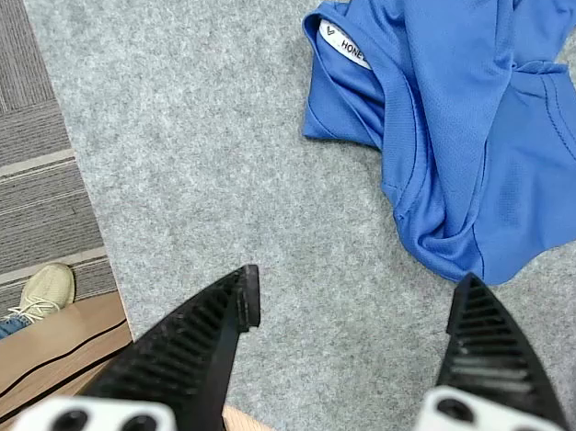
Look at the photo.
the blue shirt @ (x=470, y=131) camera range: 22.5 centimetres.
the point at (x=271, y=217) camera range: 25.8 centimetres.
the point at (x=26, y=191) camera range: 98.5 centimetres.
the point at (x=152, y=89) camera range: 25.7 centimetres.
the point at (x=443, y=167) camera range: 23.0 centimetres.
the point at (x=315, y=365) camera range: 26.1 centimetres.
